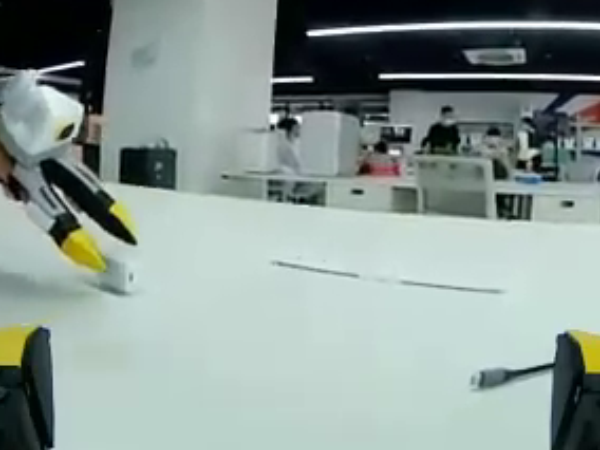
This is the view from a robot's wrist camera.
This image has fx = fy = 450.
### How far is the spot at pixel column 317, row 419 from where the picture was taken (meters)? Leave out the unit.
0.240

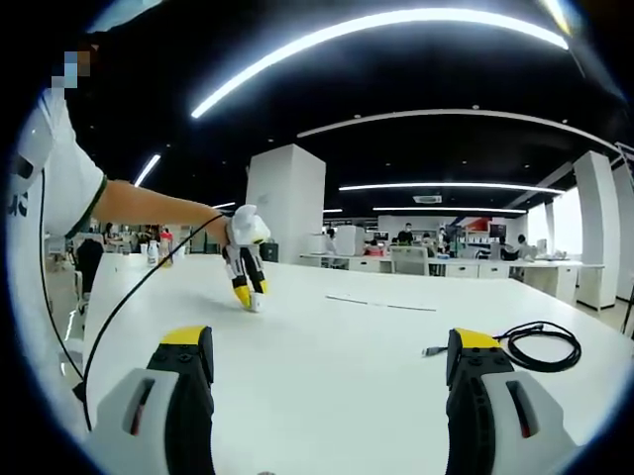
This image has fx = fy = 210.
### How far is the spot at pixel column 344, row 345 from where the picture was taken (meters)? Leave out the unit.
0.283

